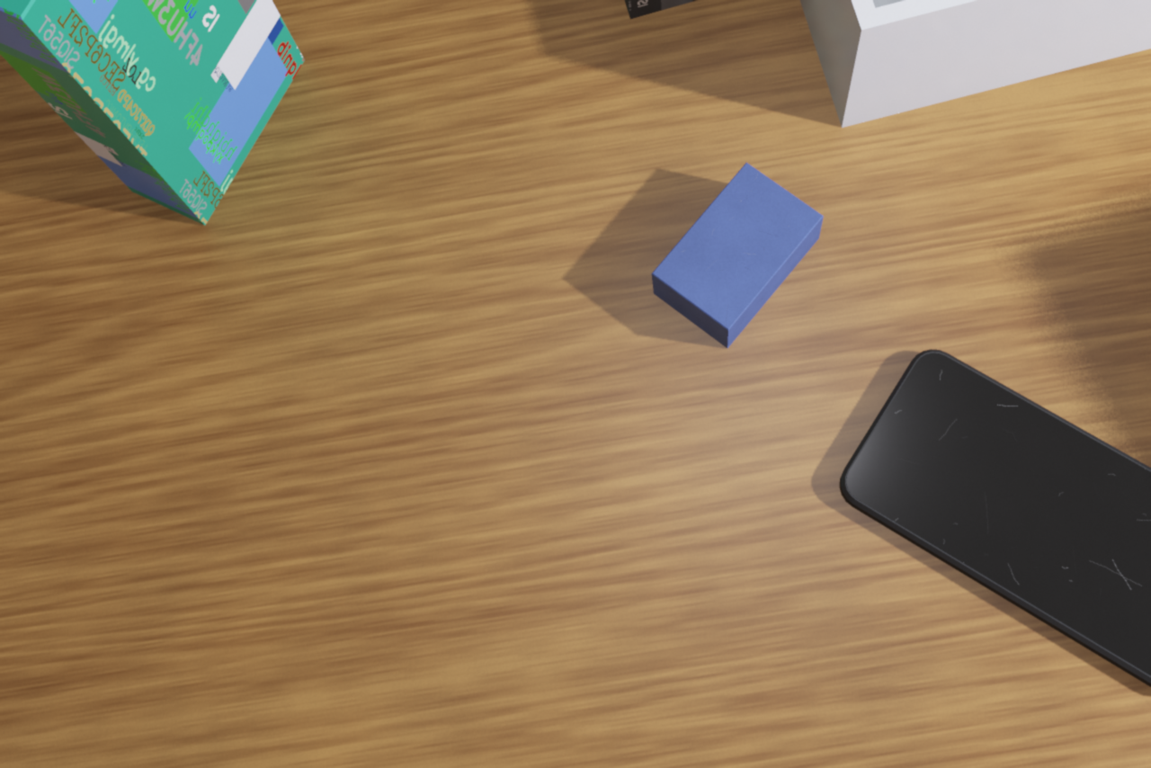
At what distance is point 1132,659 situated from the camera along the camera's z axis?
0.480 meters

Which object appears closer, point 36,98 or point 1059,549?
point 1059,549

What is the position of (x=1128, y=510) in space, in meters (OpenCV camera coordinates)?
(0.200, 0.046, 0.495)

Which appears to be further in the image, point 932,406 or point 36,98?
point 36,98

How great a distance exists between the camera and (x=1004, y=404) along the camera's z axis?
20.09 inches

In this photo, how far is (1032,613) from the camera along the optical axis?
0.492 m

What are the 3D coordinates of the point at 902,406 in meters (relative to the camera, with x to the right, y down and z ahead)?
(0.122, 0.009, 0.513)

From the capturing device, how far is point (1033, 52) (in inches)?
21.00

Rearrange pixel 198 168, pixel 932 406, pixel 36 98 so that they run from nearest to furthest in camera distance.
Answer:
pixel 932 406, pixel 198 168, pixel 36 98

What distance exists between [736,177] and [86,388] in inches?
10.76

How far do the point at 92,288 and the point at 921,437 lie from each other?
0.339 m

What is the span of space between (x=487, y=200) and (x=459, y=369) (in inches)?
2.87

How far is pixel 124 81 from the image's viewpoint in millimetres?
477

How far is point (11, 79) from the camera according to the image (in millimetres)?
599

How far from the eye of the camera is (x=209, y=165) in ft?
1.812

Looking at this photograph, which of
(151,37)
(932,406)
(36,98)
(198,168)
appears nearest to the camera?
(151,37)

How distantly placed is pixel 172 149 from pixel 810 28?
0.262 m

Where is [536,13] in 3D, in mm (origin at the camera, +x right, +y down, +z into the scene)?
(-17, -158, 585)

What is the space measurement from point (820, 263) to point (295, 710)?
264 mm

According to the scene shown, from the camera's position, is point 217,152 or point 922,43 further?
point 217,152

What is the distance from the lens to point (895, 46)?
502mm

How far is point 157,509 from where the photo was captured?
0.537m

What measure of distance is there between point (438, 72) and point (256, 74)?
7.6 cm
